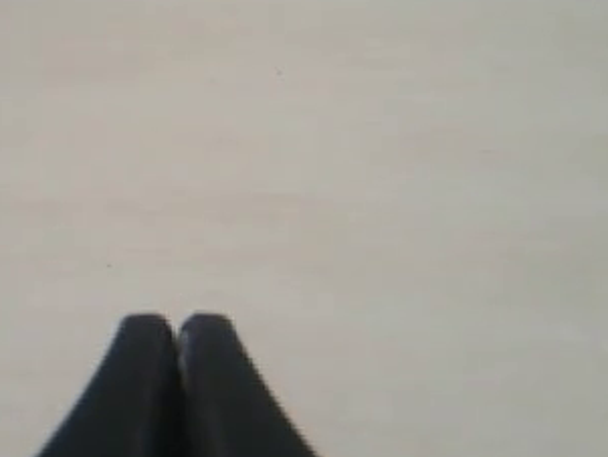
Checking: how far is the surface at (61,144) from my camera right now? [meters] It's 0.422 meters away.
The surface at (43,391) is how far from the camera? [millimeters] 323 millimeters, roughly.
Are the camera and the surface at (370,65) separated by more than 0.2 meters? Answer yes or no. Yes.
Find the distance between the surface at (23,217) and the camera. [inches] I'd say 15.1 inches.
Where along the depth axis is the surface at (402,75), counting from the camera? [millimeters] The depth is 481 millimeters.
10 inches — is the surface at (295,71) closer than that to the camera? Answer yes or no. No.
